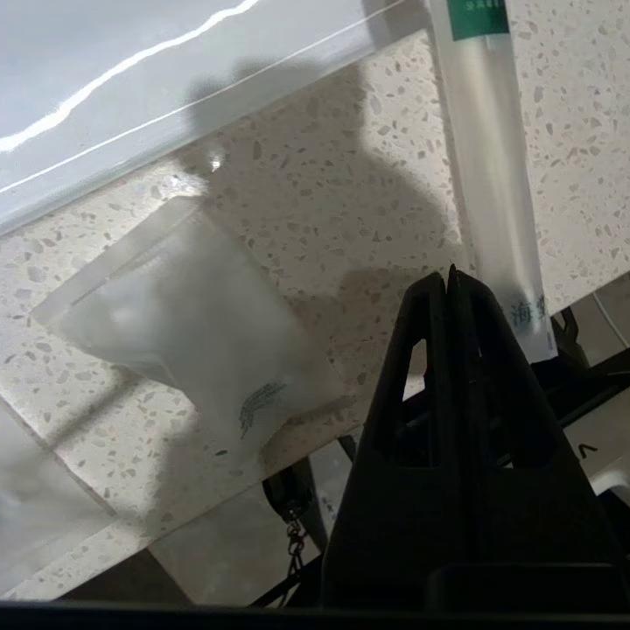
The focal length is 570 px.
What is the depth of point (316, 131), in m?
0.202
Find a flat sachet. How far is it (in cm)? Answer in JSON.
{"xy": [188, 323], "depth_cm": 19.0}
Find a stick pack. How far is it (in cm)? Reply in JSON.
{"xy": [492, 176], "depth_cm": 21.5}
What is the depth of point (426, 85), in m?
0.209
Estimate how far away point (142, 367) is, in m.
0.189
